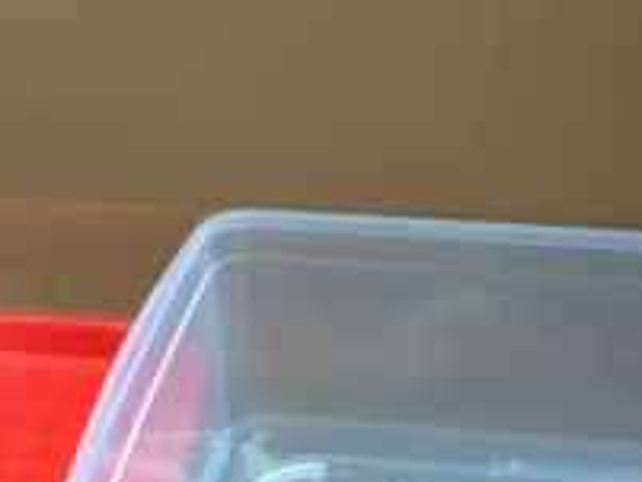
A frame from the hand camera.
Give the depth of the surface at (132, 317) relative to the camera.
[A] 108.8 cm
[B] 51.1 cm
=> [B] 51.1 cm
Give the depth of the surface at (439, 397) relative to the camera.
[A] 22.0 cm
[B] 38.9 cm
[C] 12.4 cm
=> [B] 38.9 cm
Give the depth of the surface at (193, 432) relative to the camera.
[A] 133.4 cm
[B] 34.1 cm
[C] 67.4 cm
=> [B] 34.1 cm
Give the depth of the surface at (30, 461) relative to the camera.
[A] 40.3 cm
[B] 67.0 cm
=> [A] 40.3 cm
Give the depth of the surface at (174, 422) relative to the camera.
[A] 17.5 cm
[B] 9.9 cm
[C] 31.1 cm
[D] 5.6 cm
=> [C] 31.1 cm
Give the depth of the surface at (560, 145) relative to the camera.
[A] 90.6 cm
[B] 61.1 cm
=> [B] 61.1 cm
